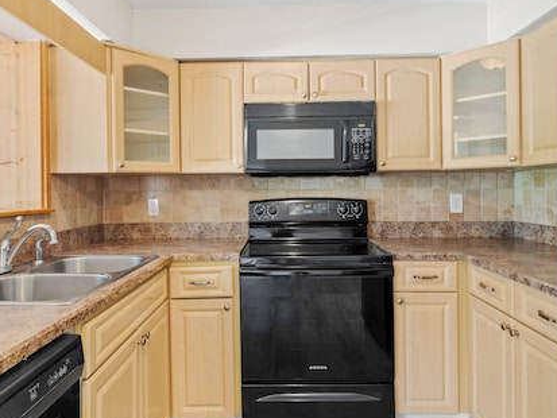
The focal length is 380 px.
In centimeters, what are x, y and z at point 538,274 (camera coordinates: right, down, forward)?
(95, 23, 143)

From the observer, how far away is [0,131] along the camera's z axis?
70.7 inches

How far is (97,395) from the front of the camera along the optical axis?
46.3 inches

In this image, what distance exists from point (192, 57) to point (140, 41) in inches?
12.8

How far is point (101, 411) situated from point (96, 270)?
808mm

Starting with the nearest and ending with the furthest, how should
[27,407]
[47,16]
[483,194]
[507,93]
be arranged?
1. [27,407]
2. [47,16]
3. [507,93]
4. [483,194]

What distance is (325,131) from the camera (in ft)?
7.03

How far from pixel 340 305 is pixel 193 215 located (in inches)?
44.5

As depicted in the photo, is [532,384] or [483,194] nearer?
[532,384]

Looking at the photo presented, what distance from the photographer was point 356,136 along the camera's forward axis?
84.1 inches

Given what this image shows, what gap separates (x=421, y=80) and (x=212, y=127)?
123 centimetres

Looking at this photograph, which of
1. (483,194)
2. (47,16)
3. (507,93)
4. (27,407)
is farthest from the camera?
(483,194)

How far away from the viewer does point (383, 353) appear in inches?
75.3

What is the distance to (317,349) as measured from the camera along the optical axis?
1.91 m

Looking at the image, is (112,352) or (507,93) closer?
(112,352)

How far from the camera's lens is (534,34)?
1763 millimetres

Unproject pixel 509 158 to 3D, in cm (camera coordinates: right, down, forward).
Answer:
(115, -26, 193)

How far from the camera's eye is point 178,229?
8.17 ft

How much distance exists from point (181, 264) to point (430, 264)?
1.24 meters

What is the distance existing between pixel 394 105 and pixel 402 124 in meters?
0.12

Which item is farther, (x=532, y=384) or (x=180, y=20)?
(x=180, y=20)

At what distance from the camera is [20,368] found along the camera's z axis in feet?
2.71

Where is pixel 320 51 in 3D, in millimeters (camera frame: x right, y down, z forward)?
(243, -924, 2195)
